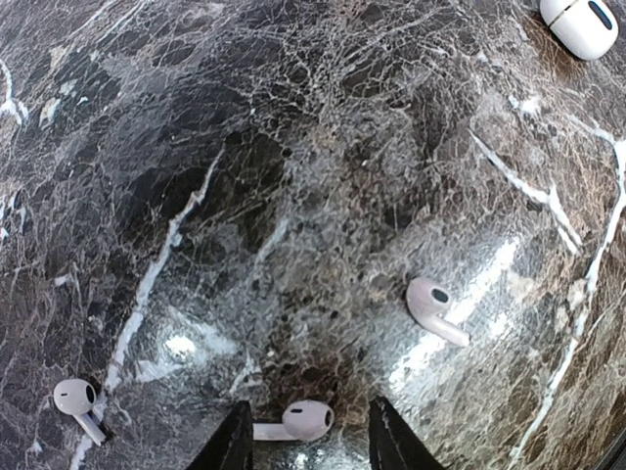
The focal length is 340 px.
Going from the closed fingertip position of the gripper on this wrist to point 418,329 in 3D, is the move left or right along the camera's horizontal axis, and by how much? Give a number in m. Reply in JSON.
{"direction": "right", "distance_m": 0.038}

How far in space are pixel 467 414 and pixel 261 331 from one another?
0.087 metres

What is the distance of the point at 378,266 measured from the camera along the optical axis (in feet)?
0.374

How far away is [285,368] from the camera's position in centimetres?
11.1

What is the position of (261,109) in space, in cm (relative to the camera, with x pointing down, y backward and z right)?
(-4.8, -12.0, -1.6)

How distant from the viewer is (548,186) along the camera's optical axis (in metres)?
0.115

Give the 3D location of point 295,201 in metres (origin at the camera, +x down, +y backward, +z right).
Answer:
(-0.012, -0.117, -0.003)

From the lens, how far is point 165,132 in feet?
0.394

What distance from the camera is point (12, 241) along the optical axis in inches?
4.62

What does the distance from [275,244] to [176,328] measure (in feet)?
0.157

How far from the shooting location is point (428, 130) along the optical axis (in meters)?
0.118

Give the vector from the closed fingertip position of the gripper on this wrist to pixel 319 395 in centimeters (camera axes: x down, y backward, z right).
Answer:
(0.2, -1.8, 0.3)

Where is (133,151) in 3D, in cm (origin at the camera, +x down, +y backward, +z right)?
(-3.4, -12.0, -6.8)

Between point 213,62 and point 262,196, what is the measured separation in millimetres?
62

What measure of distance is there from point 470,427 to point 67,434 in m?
0.176

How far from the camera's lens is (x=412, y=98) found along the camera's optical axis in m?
0.120

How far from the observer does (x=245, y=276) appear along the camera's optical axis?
0.376 ft

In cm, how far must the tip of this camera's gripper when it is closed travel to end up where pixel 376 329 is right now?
3.7

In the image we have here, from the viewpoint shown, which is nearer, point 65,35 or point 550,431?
point 550,431

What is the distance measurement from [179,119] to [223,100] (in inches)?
0.75

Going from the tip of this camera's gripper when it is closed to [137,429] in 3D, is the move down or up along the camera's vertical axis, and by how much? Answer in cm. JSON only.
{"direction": "down", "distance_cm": 2.4}

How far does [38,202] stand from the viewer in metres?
0.119

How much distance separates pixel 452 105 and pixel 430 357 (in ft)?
0.321
